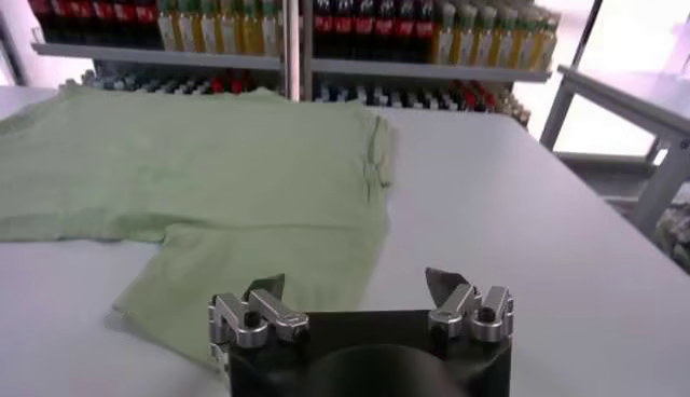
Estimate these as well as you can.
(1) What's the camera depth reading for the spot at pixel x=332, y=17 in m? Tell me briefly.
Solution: Roughly 1.22 meters.
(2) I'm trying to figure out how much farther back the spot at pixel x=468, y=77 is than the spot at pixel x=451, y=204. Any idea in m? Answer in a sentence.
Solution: The spot at pixel x=468, y=77 is farther by 0.90 meters.
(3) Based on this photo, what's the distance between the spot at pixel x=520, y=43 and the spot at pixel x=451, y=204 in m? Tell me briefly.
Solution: Roughly 1.13 meters.
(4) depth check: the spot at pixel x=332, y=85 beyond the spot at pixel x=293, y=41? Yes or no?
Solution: yes
